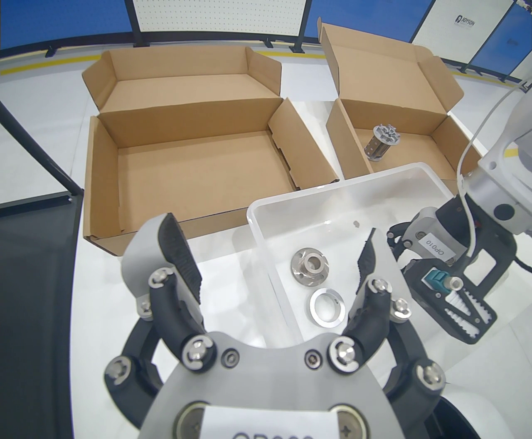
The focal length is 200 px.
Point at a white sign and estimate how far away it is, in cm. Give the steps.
Position in the image: (429, 241)
Edges: (423, 237), (450, 258)
Apparent span = √((450 − 423)² + (258 − 237)²) = 34 px
Real span ≈ 3.4 cm
Depth = focal length × real span / apparent span = 200 × 3.4 / 34 = 20.0 cm
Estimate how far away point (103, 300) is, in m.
0.247
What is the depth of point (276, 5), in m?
1.410
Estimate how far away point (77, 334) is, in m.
0.225
